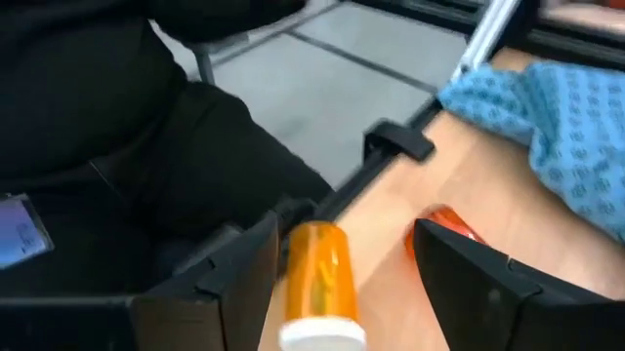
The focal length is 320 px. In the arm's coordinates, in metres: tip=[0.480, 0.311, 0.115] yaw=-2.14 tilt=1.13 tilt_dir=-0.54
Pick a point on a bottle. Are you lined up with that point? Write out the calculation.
Bottle: at (319, 328)
Spot straight below the gripper: (343, 305)
Offset right in the picture ≈ -0.011 m
Offset up in the picture ≈ -0.011 m
Picture right, in the arm's axes = (cos(yaw), sin(yaw)) = (cos(-2.14), sin(-2.14)) = (-0.539, -0.842)
Picture up, in the arm's axes = (-sin(yaw), cos(yaw)) = (0.842, -0.539)
Move = offset right × picture right + offset up × picture up = -0.011 × (-0.539, -0.842) + (-0.011) × (0.842, -0.539) = (-0.003, 0.015) m
Target = tip + move = (0.480, 0.311) + (-0.003, 0.015) = (0.477, 0.326) m
Distance to move = √((-0.003)² + 0.015²) = 0.015 m
Lined up (within 0.02 m)? 0.015 < 0.02, so yes
